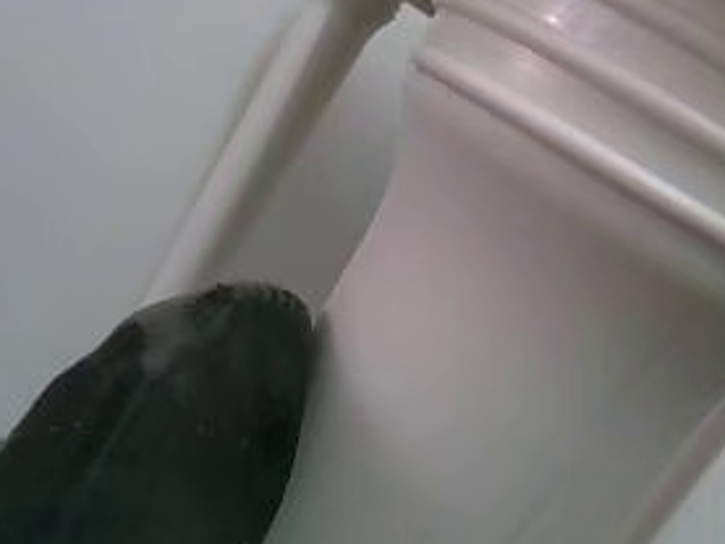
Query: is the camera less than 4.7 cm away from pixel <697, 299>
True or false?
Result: False
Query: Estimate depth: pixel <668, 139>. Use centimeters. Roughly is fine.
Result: Around 7 cm
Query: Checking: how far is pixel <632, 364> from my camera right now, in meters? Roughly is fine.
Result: Around 0.08 m
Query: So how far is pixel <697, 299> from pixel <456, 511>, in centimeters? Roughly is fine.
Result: Around 3 cm
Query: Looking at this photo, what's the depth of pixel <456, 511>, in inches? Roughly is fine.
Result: Around 3 in
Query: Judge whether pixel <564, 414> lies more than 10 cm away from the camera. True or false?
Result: False
